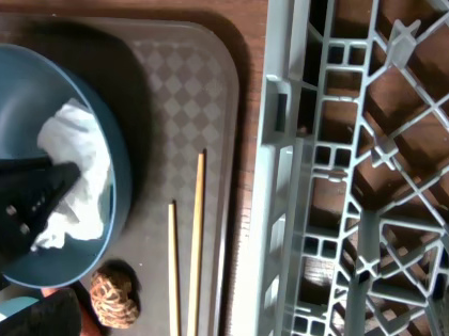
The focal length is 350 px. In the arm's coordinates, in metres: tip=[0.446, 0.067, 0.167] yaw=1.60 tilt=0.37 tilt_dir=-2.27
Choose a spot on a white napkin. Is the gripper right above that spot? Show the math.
White napkin: pixel (71, 139)
Spot straight below the gripper: (330, 197)
Error right in the picture ≈ -0.218 m
Error up in the picture ≈ 0.039 m
Picture right, in the arm's axes = (cos(yaw), sin(yaw)) = (cos(1.60), sin(1.60)) = (-0.029, 1.000)
Picture up, in the arm's axes = (-sin(yaw), cos(yaw)) = (-1.000, -0.029)
Move = error right × picture right + error up × picture up = -0.218 × (-0.029, 1.000) + 0.039 × (-1.000, -0.029) = (-0.033, -0.219) m
New position = tip + move = (0.446, 0.067) + (-0.033, -0.219) = (0.413, -0.152) m
Distance to move = √((-0.033)² + (-0.219)²) = 0.221 m
Lined up (within 0.02 m)? 0.221 ≥ 0.02, so no
